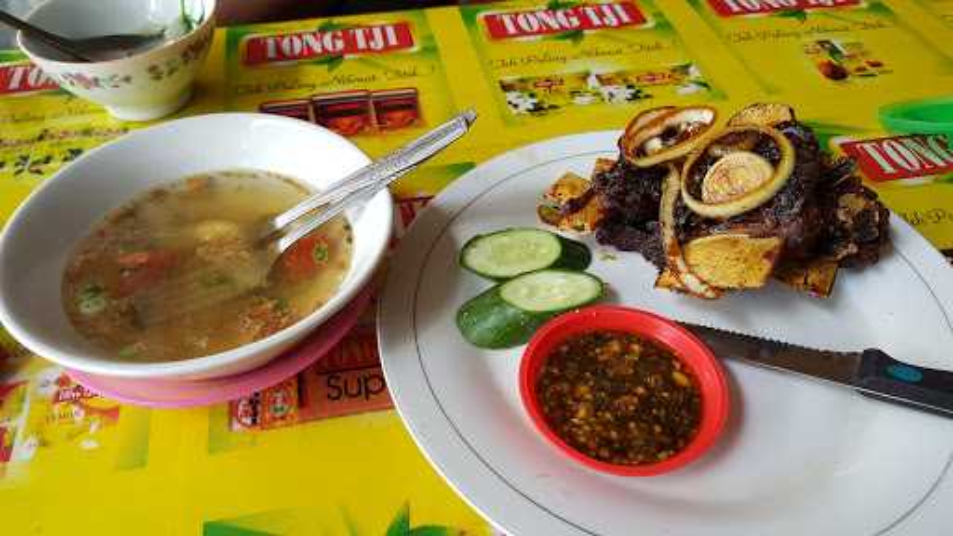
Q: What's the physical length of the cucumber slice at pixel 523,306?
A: Roughly 0.06 m
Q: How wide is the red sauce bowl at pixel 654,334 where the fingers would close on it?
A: Roughly 0.08 m
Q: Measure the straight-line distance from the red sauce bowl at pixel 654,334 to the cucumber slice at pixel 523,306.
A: Roughly 0.05 m
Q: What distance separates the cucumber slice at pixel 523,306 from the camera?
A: Roughly 0.42 m
